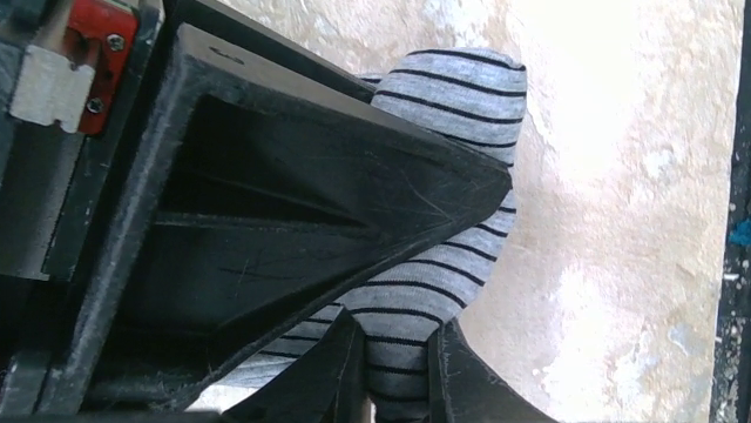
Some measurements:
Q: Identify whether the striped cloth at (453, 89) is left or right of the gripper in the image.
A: It's right for the striped cloth at (453, 89).
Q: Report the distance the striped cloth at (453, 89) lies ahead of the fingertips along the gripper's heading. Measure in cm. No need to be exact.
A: 2 centimeters or so.
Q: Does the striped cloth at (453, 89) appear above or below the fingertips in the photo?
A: The striped cloth at (453, 89) appears above the fingertips in the photo.
